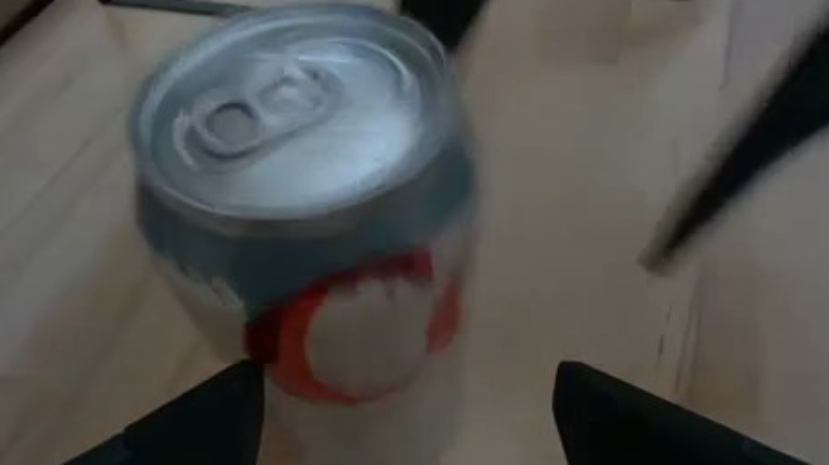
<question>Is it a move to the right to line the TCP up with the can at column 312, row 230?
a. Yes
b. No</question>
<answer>b</answer>
